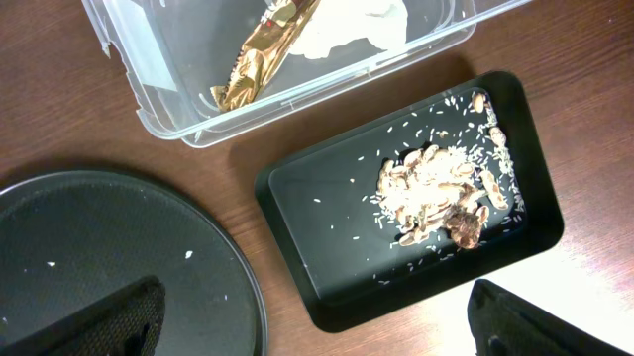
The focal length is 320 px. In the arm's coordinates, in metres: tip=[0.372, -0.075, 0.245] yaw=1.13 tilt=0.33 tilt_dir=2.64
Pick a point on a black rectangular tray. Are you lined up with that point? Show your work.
Black rectangular tray: at (362, 277)
Going straight down, the gripper lands at: (310, 185)
Gap right in the image ~ 0.058 m
Gap up in the image ~ -0.103 m
Image right, in the arm's axes = (cos(yaw), sin(yaw)) = (cos(1.13), sin(1.13)) = (0.427, 0.904)
Image up, in the arm's axes = (-sin(yaw), cos(yaw)) = (-0.904, 0.427)
Move = gap right * image right + gap up * image up = 0.058 * (0.427, 0.904) + (-0.103) * (-0.904, 0.427) = (0.118, 0.008) m
New position = tip + move = (0.372, -0.075) + (0.118, 0.008) = (0.490, -0.067) m
Distance to move = sqrt(0.118**2 + 0.008**2) = 0.118 m
Lined up (within 0.02 m)? 0.118 >= 0.02, so no
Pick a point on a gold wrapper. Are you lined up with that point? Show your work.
Gold wrapper: at (267, 44)
Going straight down, the gripper lands at: (310, 185)
Gap right in the image ~ -0.039 m
Gap up in the image ~ 0.132 m
Image right, in the arm's axes = (cos(yaw), sin(yaw)) = (cos(1.13), sin(1.13)) = (0.427, 0.904)
Image up, in the arm's axes = (-sin(yaw), cos(yaw)) = (-0.904, 0.427)
Move = gap right * image right + gap up * image up = -0.039 * (0.427, 0.904) + 0.132 * (-0.904, 0.427) = (-0.136, 0.021) m
New position = tip + move = (0.372, -0.075) + (-0.136, 0.021) = (0.236, -0.054) m
Distance to move = sqrt((-0.136)**2 + 0.021**2) = 0.138 m
Lined up (within 0.02 m)? 0.138 >= 0.02, so no
